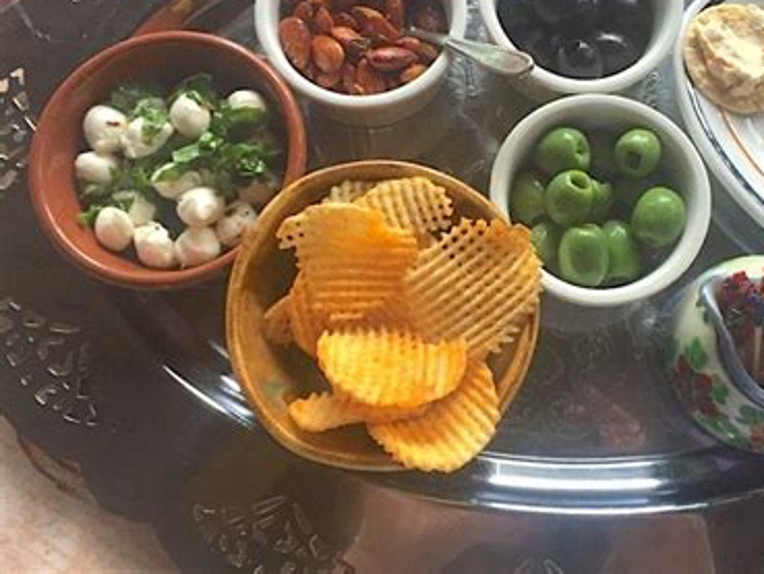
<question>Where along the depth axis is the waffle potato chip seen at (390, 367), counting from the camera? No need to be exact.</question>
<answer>About 27 in</answer>
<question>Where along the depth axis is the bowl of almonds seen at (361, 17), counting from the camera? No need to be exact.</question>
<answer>About 31 in</answer>
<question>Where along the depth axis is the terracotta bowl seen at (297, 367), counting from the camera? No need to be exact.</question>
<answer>About 29 in</answer>
